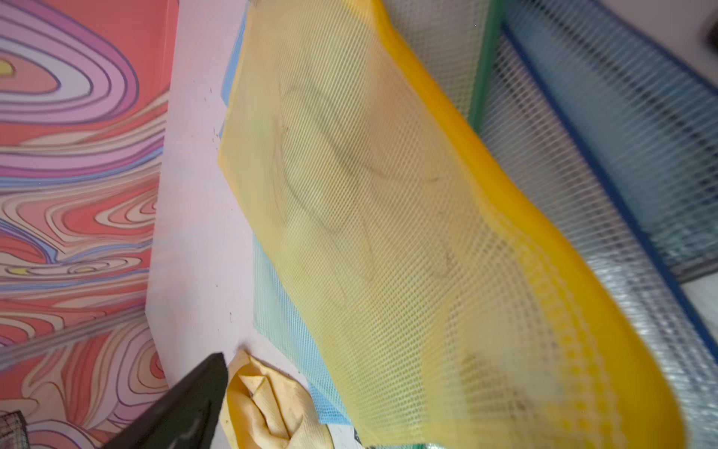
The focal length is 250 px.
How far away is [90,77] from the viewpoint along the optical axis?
15.82 inches

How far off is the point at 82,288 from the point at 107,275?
0.062 meters

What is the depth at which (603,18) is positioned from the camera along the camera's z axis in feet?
0.330

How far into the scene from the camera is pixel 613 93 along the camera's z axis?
0.102 m

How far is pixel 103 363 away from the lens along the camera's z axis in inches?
30.43

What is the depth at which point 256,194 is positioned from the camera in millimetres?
297

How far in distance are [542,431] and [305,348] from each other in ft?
0.794

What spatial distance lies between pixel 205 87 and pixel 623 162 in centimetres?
42.9

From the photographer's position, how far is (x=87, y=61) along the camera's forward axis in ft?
1.268

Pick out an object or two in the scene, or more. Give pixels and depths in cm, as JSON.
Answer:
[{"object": "crumpled yellow cloth", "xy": [268, 412], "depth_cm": 32.0}]

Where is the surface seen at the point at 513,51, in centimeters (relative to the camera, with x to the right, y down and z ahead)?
(7.9, -7.7, 12.0)

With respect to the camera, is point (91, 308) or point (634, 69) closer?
point (634, 69)

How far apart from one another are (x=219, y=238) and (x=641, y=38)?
17.14 inches

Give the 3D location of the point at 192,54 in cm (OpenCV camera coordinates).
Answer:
(-22.8, -23.1, 36.7)

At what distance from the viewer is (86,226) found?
57.1 cm

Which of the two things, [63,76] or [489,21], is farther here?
[63,76]

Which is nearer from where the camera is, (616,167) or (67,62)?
(616,167)

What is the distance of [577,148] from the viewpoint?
11.0 centimetres
